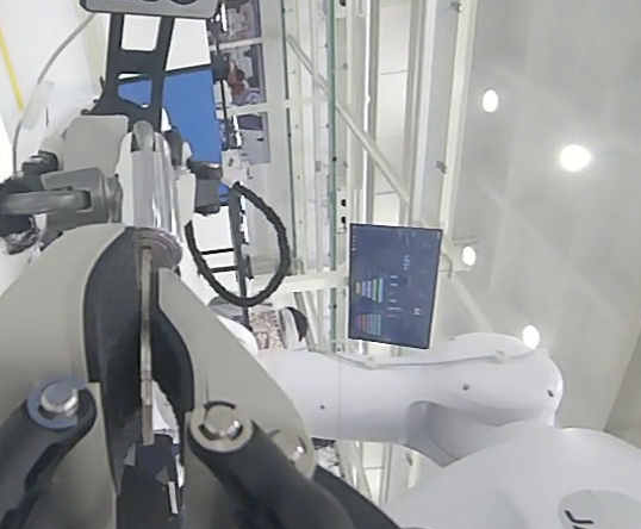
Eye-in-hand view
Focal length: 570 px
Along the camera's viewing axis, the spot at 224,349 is 0.1 meters out.
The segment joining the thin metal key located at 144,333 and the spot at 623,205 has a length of 5.2 meters.
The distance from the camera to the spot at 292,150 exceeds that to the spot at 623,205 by 0.8 meters.
